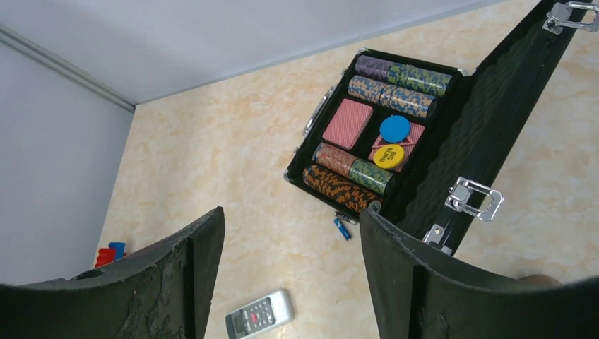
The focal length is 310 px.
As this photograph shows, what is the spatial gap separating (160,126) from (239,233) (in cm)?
44.8

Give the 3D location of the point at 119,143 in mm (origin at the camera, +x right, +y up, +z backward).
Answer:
(-566, 89, -948)

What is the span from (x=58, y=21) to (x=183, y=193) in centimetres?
47.8

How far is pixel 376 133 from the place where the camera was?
54.5 centimetres

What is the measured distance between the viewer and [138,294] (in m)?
0.068

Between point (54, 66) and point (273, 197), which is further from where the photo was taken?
point (54, 66)

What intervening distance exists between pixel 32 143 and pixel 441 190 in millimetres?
923

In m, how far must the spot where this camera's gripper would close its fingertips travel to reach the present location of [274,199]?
0.468

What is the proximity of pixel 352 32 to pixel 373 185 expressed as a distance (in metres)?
0.365

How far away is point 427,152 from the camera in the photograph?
1.541 feet

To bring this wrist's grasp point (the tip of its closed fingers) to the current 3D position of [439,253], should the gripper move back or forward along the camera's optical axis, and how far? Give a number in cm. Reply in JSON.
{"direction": "back", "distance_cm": 5.8}

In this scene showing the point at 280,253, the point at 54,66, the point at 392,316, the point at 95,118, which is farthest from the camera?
the point at 95,118

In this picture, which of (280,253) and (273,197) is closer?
(280,253)

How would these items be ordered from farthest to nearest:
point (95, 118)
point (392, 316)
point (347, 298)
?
point (95, 118) > point (347, 298) > point (392, 316)

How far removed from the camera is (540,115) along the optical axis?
453mm

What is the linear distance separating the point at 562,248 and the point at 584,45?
31.3 cm

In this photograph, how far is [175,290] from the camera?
88 mm

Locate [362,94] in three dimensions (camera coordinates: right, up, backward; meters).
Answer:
(0.115, 0.142, -0.562)

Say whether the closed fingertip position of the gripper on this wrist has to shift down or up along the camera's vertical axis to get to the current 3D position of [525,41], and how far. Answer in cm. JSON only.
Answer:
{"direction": "up", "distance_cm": 16.8}

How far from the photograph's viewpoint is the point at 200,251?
0.363ft

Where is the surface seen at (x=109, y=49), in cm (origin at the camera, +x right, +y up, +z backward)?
(-47.8, 30.7, -75.8)

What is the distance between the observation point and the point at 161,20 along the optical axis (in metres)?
0.660

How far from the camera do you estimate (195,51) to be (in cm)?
74.7

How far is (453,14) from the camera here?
583mm

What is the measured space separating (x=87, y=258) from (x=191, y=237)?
3.087ft

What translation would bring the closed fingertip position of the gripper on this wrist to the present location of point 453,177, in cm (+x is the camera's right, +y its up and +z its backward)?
(16.6, 1.4, -17.0)

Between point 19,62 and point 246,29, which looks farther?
point 19,62
